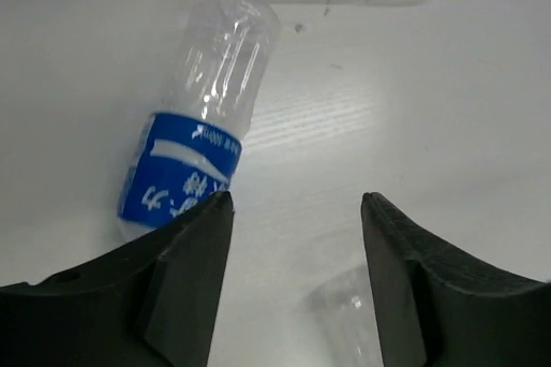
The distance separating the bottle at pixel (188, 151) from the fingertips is 0.12 metres.
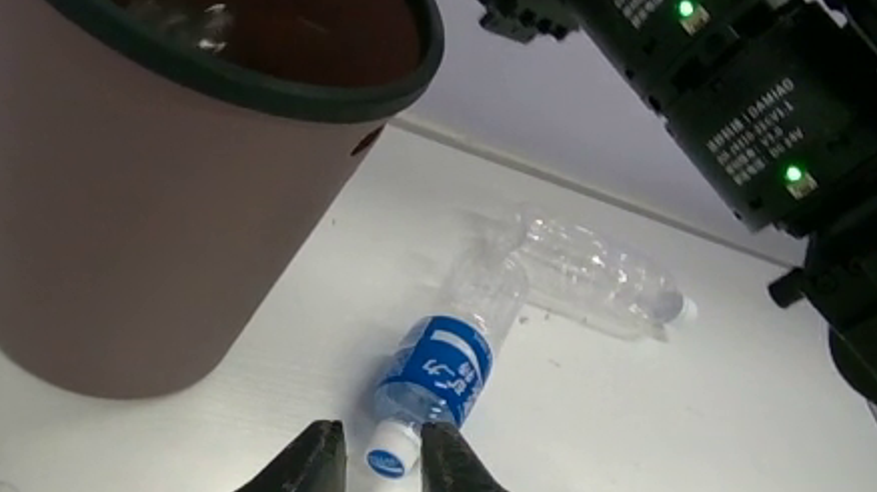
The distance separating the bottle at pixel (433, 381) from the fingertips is 0.34 metres.
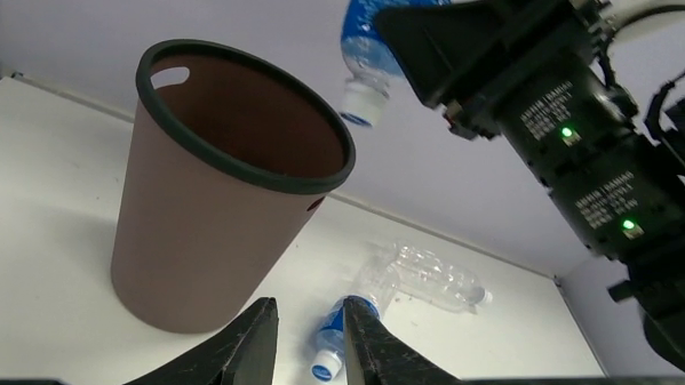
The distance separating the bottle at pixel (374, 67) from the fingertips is 0.21 metres.
